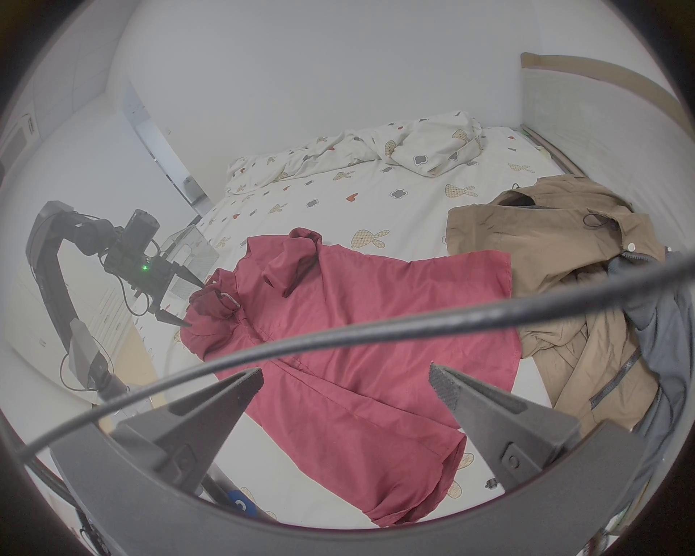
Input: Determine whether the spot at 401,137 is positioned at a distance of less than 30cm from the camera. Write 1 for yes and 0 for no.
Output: 0
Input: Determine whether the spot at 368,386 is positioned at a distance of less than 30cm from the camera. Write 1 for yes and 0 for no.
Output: 1
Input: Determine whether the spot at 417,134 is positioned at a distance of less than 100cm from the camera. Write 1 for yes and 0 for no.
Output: 1
